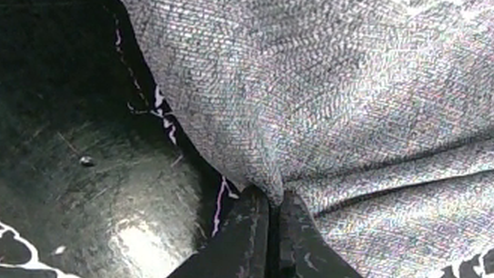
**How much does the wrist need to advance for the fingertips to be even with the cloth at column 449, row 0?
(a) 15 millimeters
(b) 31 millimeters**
b

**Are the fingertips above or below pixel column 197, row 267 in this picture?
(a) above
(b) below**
a

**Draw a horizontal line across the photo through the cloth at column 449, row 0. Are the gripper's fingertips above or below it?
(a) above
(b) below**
b

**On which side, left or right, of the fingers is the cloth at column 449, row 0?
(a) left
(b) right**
b

